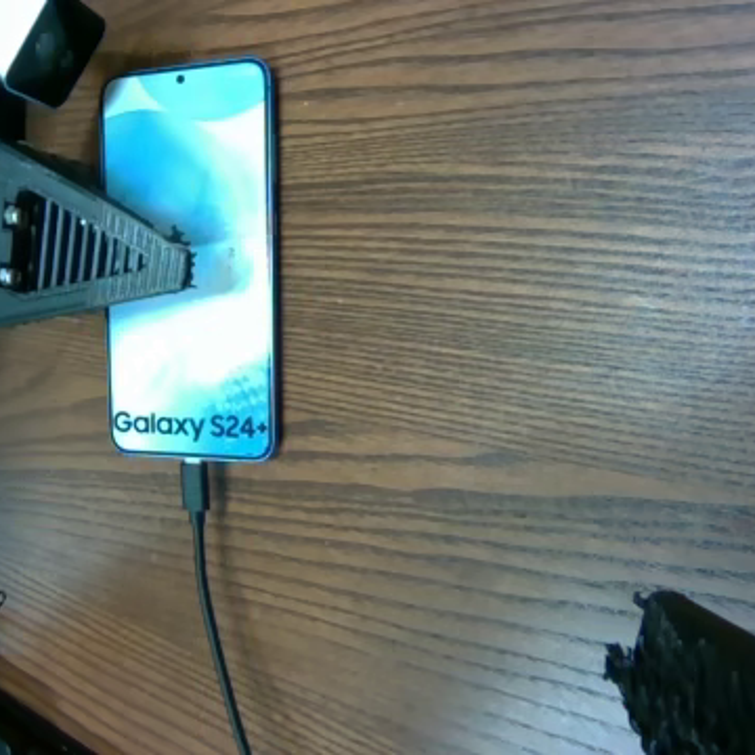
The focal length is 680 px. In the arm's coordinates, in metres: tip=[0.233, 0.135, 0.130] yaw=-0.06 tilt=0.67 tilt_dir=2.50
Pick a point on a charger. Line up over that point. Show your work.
Charger: at (196, 487)
Where the gripper would land: (570, 456)
Offset right in the picture: about -0.152 m
Offset up in the picture: about -0.030 m
Picture right, in the arm's axes = (cos(yaw), sin(yaw)) = (cos(-0.06), sin(-0.06)) = (0.998, -0.060)
Picture up, in the arm's axes = (-sin(yaw), cos(yaw)) = (0.060, 0.998)
Move = offset right * picture right + offset up * picture up = -0.152 * (0.998, -0.060) + (-0.030) * (0.060, 0.998) = (-0.153, -0.021) m
Goal = tip + move = (0.233, 0.135) + (-0.153, -0.021) = (0.080, 0.114) m
Length of the move = sqrt((-0.153)^2 + (-0.021)^2) = 0.154 m
Lined up before moving (within 0.02 m)? 0.154 >= 0.02, so no
